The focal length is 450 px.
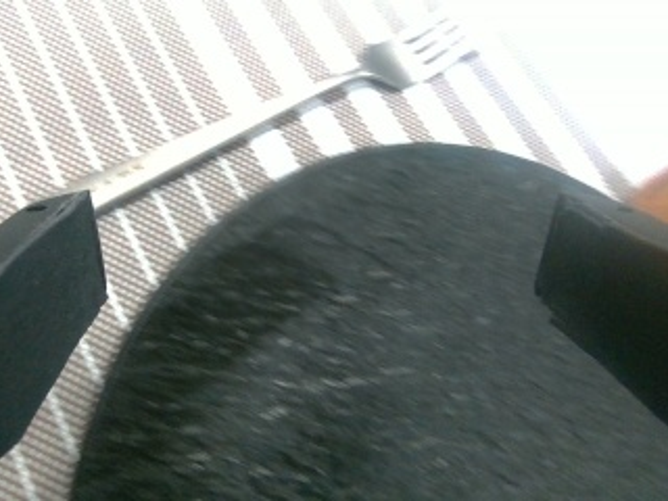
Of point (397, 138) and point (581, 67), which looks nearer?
point (397, 138)

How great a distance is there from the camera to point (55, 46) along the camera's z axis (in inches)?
5.94

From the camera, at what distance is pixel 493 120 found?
18.6cm

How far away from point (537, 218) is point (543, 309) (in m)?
0.030

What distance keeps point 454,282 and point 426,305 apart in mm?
12

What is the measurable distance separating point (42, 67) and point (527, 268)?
6.98 inches

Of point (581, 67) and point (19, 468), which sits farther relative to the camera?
point (581, 67)

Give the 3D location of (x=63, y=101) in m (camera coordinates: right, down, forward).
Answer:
(-0.092, -0.051, 0.145)

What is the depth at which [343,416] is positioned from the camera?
0.125 metres

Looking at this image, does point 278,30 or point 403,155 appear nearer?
point 403,155

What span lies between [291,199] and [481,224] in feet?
0.208

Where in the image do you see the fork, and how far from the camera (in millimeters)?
(268, 115), 163 millimeters

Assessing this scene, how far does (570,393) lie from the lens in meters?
0.145

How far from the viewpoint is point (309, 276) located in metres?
0.131

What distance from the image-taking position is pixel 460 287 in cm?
14.6

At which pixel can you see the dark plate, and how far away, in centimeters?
(393, 337), 13.7 centimeters

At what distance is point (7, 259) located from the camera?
0.194 ft

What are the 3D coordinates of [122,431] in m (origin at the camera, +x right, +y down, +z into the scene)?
(-0.049, 0.042, 0.101)

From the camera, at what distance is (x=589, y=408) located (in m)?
0.145
